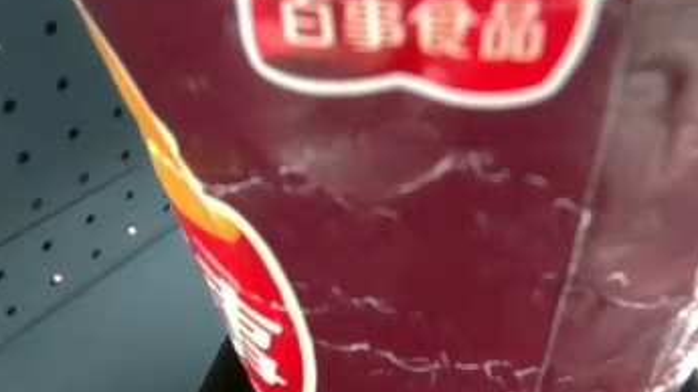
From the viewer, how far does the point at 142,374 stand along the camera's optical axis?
1.031 feet

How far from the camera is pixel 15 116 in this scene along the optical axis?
0.275 meters

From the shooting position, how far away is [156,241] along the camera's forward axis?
0.380 meters

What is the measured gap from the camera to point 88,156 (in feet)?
1.039

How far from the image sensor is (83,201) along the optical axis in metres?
0.325

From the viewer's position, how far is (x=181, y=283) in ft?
1.185

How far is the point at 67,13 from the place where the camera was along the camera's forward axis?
27.6cm

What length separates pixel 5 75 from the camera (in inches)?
10.38

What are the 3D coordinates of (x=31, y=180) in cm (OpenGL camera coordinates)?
(-13.6, 0.6, -29.4)

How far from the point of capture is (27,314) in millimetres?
319
